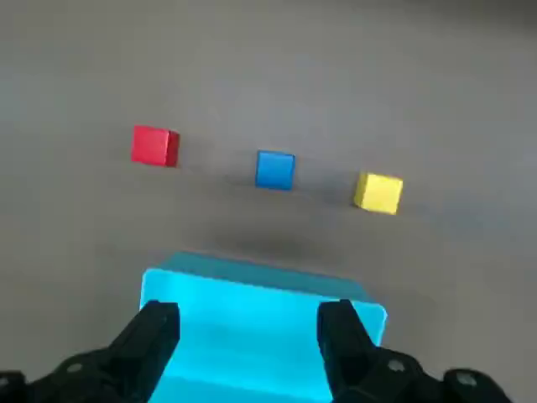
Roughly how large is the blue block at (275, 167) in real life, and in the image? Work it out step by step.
Actual size ≈ 4.9 cm
Opposite edges: (273, 188), (277, 152)
Size in the image = √((277 - 273)² + (188 - 152)²) = 36 px
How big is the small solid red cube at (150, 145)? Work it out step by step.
Actual size ≈ 6.1 cm
Opposite edges: (132, 143), (177, 148)
Size in the image = √((177 - 132)² + (148 - 143)²) = 45 px
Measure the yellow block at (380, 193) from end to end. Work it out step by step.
Actual size ≈ 6.0 cm
Opposite edges: (356, 189), (399, 197)
Size in the image = √((399 - 356)² + (197 - 189)²) = 44 px
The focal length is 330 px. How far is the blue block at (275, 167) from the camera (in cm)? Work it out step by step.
Depth = focal length · actual size / size in the image = 330 · 4.9 / 36 = 44.9 cm
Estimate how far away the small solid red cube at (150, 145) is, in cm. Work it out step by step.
Depth = focal length · actual size / size in the image = 330 · 6.1 / 45 = 44.7 cm
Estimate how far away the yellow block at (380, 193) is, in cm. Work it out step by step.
Depth = focal length · actual size / size in the image = 330 · 6.0 / 44 = 45.0 cm
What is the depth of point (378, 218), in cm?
49.6
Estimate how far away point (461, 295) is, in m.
0.51
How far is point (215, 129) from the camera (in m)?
0.48
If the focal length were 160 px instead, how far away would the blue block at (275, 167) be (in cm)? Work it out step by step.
Depth = focal length · actual size / size in the image = 160 · 4.9 / 36 = 21.8 cm
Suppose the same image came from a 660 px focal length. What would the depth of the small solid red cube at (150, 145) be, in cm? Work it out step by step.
Depth = focal length · actual size / size in the image = 660 · 6.1 / 45 = 89.5 cm
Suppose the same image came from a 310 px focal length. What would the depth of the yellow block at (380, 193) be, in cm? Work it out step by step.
Depth = focal length · actual size / size in the image = 310 · 6.0 / 44 = 42.3 cm
